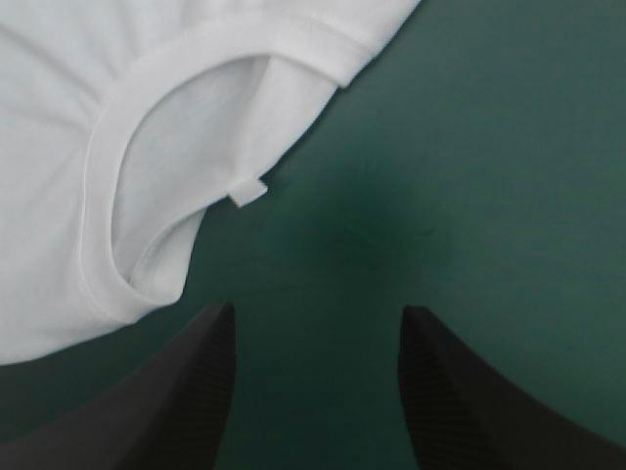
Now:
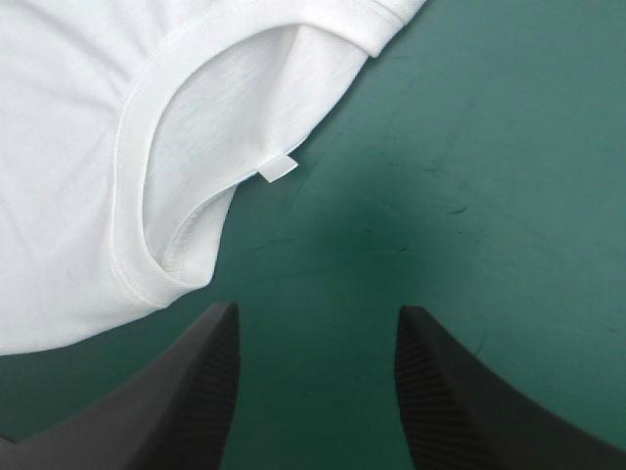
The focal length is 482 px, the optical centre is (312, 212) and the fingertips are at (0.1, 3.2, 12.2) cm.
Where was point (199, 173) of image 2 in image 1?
[169, 193]
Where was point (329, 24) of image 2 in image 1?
[300, 56]
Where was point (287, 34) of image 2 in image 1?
[258, 63]
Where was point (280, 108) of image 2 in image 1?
[251, 133]
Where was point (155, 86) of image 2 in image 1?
[125, 108]
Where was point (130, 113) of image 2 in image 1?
[100, 132]
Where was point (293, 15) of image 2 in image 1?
[265, 45]
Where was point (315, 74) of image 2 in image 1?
[286, 102]
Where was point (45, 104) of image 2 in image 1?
[14, 121]
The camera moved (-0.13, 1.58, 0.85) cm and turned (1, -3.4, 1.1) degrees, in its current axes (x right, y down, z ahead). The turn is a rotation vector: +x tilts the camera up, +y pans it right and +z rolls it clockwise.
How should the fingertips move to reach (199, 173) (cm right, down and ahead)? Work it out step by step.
Same point in image 1: (169, 193)
Lens distortion: small
Corrected for the turn = (169, 193) rotated by (-1, 3.4, -1.1) degrees = (199, 204)
Shift in y = 204 − 173 = 31 px
Pixels from centre = 204 − 212 = -8 px
Depth = (focal length × move down − pixels from centre × move ahead) ÷ shift = (482 × 1.58 − (-8) × 0.85) ÷ 31 = (761.56 − (-6.8)) ÷ 31 = 768.36 ÷ 31 = 24.8 cm
Right of the camera = (x − centre x) × depth ÷ focal length = (199 − 312) × 24.8 ÷ 482 = -5.8 cm
Down from the camera = (y − centre y) × depth ÷ focal length = (173 − 212) × 24.8 ÷ 482 = -2.0 cm
Offset = (right, down, depth) − fingertips = (-5.8, -2.0, 24.8) − (0.1, 3.2, 12.2) = (-5.9, -5.2, 12.6) cm
Is that point where the fingertips would close? no
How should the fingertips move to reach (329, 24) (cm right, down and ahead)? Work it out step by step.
Same point in image 1: (300, 56)
Lens distortion: small
Corrected for the turn = (300, 56) rotated by (-1, 3.4, -1.1) degrees = (326, 65)
Shift in y = 65 − 24 = 41 px
Pixels from centre = 65 − 212 = -147 px
Depth = (focal length × move down − pixels from centre × move ahead) ÷ shift = (482 × 1.58 − (-147) × 0.85) ÷ 41 = (761.56 − (-124.95)) ÷ 41 = 886.51 ÷ 41 = 21.6 cm
Right of the camera = (x − centre x) × depth ÷ focal length = (329 − 312) × 21.6 ÷ 482 = 0.8 cm
Down from the camera = (y − centre y) × depth ÷ focal length = (24 − 212) × 21.6 ÷ 482 = -8.4 cm
Offset = (right, down, depth) − fingertips = (0.8, -8.4, 21.6) − (0.1, 3.2, 12.2) = (0.7, -11.6, 9.4) cm
Is that point where the fingertips would close? no
